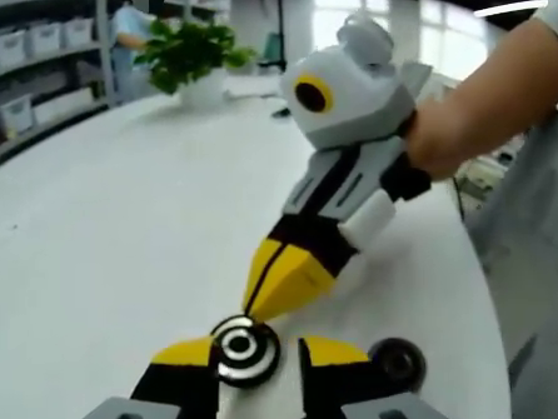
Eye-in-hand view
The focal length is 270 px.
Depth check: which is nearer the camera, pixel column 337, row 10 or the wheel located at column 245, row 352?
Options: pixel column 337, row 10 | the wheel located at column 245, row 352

the wheel located at column 245, row 352

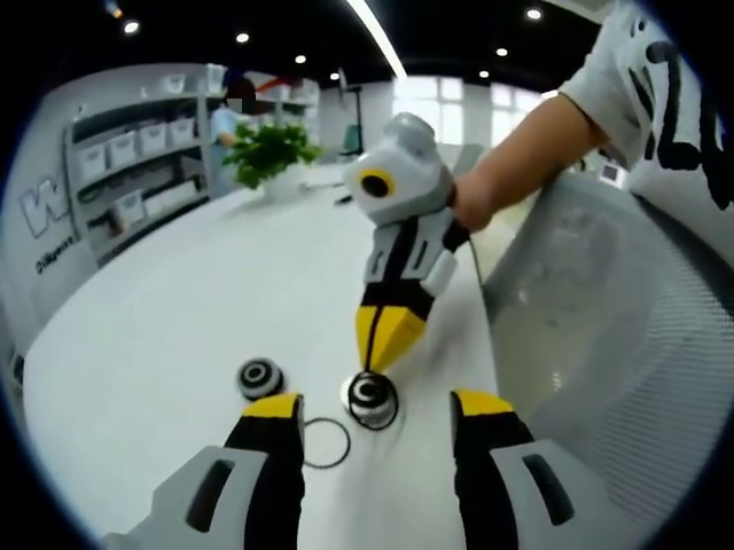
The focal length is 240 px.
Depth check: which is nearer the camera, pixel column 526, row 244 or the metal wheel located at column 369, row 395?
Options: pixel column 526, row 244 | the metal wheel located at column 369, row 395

the metal wheel located at column 369, row 395

